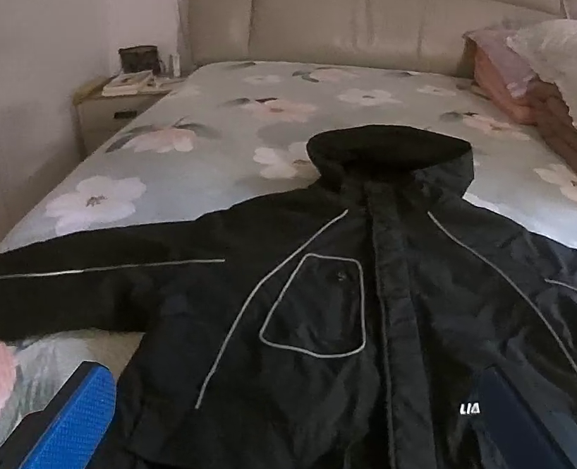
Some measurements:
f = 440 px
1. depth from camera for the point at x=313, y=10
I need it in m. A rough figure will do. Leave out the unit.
1.58
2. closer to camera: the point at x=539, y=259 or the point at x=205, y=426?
point at x=205, y=426
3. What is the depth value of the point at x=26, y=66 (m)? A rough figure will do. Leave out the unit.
1.38
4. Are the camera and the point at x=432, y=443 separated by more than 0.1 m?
Yes
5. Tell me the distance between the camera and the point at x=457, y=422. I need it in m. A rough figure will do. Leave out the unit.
0.34
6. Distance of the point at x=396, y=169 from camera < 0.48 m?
No
